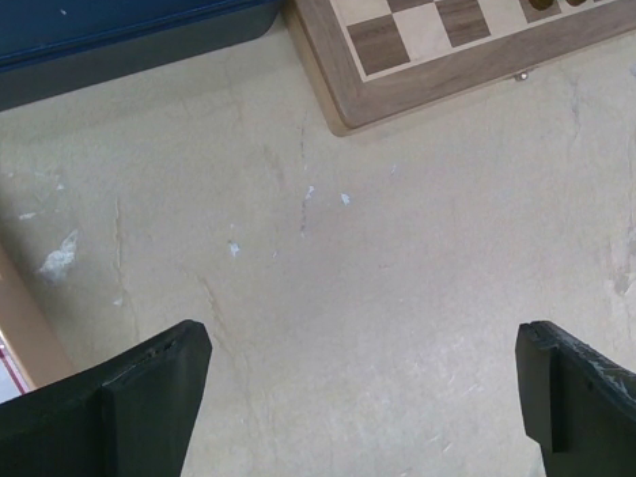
How much left-right adjustment before the fingers are lined up with the blue tray at pixel (16,2) (inches)? left by 7.3 inches
How far off are the gripper fingertips from the board at pixel (417,25) (inches)? 9.9 inches
What is the forward (approach-axis) distance from the jaw tips to the blue tray at pixel (16,2) (inches)? 7.9 inches
